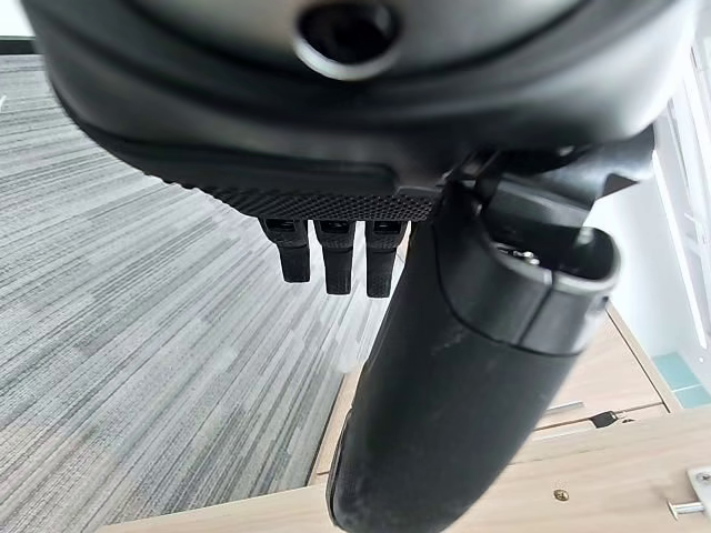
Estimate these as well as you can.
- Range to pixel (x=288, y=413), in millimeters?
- 999 millimeters
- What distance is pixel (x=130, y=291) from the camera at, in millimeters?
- 761 millimeters
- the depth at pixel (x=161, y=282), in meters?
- 0.832 meters
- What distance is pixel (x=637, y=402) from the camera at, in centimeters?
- 55.8 centimeters
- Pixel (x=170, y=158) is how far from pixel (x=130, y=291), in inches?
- 34.4 inches
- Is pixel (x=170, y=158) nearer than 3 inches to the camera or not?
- yes
